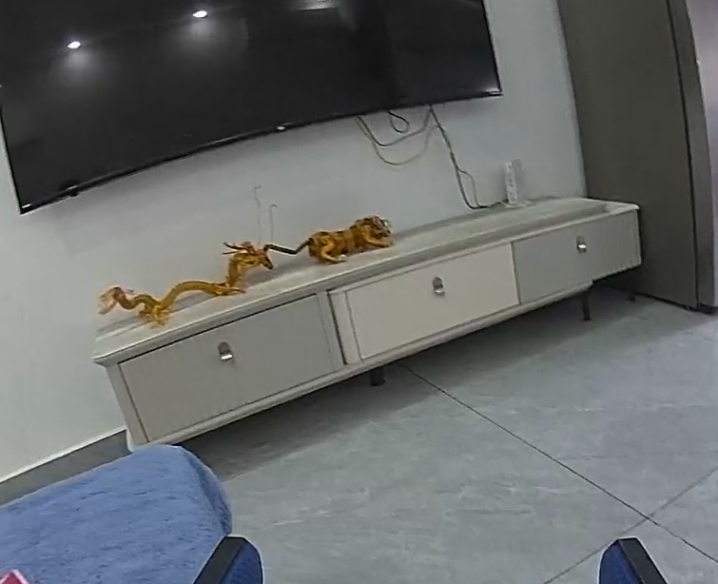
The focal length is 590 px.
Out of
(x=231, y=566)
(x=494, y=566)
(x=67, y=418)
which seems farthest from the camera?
(x=67, y=418)

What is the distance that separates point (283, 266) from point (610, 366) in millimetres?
1010

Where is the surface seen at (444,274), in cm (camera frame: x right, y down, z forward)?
(24.9, -5.3, 170.7)

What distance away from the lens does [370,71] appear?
1.741 m

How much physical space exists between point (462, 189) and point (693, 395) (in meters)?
1.046

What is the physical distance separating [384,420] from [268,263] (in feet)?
1.846

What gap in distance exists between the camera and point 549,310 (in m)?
2.119

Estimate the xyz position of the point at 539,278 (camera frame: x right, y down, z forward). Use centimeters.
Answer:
(58.0, -5.4, 183.4)

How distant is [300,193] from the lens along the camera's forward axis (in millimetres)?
1792

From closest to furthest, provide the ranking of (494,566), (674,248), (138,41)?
1. (494,566)
2. (138,41)
3. (674,248)

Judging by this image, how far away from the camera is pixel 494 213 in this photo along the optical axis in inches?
77.94

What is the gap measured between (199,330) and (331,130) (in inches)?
29.80

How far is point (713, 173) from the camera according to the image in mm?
1637

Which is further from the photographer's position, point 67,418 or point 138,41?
point 67,418

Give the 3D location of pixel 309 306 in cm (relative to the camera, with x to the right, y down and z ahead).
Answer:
(-13.2, 3.8, 156.6)

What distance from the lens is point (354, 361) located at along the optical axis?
5.410 feet

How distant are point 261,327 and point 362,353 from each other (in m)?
0.310

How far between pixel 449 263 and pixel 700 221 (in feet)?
2.877

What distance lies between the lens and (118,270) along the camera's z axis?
1.621 m

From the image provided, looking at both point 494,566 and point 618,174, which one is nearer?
point 494,566

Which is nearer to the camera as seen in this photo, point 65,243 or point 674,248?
point 65,243

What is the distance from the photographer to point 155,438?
4.755ft

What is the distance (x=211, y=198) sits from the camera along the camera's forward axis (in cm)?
168.9
